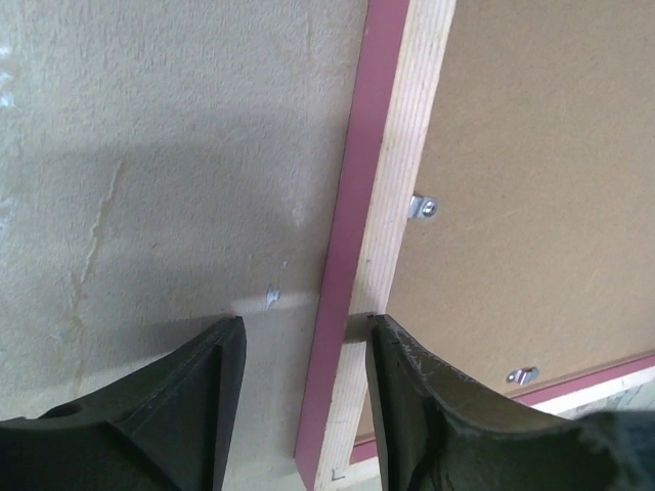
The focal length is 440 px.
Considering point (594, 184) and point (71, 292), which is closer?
point (71, 292)

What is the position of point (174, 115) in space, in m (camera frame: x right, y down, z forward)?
(-0.040, -0.034, 0.115)

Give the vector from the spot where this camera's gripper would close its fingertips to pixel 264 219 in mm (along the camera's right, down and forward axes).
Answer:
(-13, -35, -9)

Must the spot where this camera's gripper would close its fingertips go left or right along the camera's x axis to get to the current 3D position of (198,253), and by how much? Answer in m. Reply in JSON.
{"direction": "left", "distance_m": 0.032}

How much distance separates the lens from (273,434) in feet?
0.599

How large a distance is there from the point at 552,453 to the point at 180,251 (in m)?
0.115

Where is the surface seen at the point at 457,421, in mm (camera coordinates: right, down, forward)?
(19, 26, 63)

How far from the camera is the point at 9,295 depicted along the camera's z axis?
0.379ft

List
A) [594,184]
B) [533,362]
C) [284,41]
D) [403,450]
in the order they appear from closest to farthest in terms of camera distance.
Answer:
[403,450], [284,41], [594,184], [533,362]

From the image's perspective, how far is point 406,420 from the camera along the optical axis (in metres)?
0.088

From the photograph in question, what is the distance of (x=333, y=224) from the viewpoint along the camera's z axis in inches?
5.92

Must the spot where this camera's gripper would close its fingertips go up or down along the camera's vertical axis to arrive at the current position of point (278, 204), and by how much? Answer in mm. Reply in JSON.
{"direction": "up", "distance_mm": 39}

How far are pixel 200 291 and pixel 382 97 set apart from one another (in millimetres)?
80

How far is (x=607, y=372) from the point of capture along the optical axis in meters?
0.282

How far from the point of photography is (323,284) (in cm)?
15.9

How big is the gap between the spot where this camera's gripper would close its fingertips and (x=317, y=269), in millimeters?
20

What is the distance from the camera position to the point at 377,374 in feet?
0.444

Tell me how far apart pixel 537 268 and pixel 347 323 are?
0.355 feet

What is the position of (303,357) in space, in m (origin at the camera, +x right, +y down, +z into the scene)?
(-0.009, 0.044, 0.171)

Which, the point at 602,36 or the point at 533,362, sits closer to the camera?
the point at 602,36

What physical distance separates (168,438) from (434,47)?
0.112 metres

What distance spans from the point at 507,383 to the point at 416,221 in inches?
5.10

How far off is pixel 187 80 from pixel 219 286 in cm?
6.3

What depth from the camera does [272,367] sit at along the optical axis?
16.7cm

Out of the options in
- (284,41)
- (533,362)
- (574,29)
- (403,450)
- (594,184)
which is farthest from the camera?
(533,362)

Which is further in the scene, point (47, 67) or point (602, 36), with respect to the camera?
point (602, 36)

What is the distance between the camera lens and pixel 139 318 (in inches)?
5.30
